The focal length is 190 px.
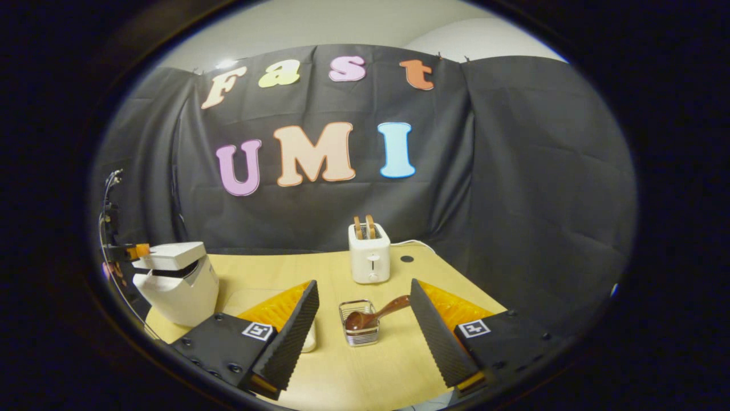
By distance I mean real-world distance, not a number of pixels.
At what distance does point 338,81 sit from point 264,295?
1.12 meters

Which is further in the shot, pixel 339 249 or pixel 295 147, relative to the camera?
pixel 339 249

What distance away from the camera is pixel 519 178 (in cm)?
65.0

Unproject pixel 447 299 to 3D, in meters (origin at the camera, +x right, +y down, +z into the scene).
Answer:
(0.057, 0.071, 0.105)

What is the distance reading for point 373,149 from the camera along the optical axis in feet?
2.76

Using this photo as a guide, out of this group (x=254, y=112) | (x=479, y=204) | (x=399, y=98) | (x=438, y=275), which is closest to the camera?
(x=438, y=275)

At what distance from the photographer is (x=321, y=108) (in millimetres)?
739

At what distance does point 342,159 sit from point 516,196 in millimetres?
878

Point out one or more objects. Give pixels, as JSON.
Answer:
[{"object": "wire chopstick holder", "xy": [359, 325]}, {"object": "wooden table", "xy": [354, 377]}]

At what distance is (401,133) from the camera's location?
841mm

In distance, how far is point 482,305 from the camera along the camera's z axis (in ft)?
1.25

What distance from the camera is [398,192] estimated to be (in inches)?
34.48

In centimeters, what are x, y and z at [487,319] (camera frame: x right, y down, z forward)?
(6.5, 6.6, 6.4)

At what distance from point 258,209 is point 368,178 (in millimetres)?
564

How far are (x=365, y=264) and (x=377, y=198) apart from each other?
0.43 meters

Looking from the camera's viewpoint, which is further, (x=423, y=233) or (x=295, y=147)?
(x=423, y=233)

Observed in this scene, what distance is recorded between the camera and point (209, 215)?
2.215 ft

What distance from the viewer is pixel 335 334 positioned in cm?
34.0
